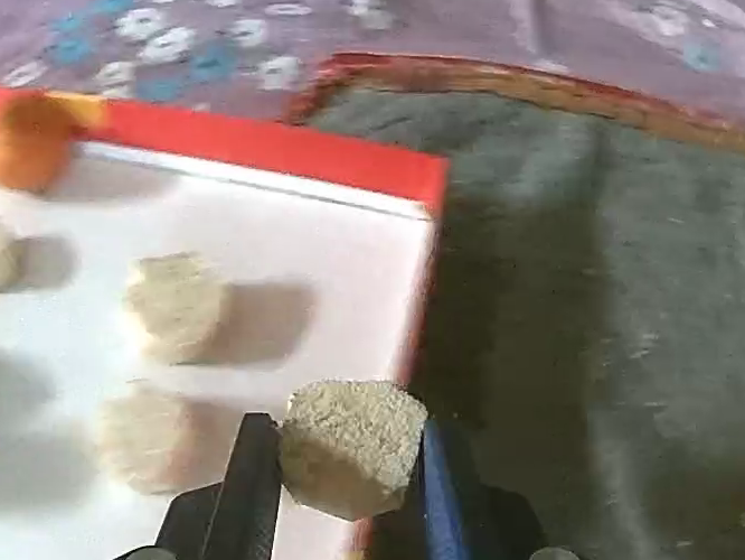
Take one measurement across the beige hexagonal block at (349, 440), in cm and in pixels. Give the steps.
Physical size ≈ 2.5 cm
Edge pixels: (335, 516), (360, 382)
Size in the image = sqrt((360 - 335)^2 + (516 - 382)^2) = 136 px
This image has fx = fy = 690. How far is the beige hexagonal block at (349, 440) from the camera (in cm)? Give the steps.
Depth = focal length * physical size / size in the image = 690 * 2.5 / 136 = 12.7 cm
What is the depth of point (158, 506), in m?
0.170
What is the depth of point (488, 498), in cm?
9.5
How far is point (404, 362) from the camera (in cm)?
16.7
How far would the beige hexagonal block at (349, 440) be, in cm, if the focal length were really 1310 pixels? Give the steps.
Depth = focal length * physical size / size in the image = 1310 * 2.5 / 136 = 24.1 cm
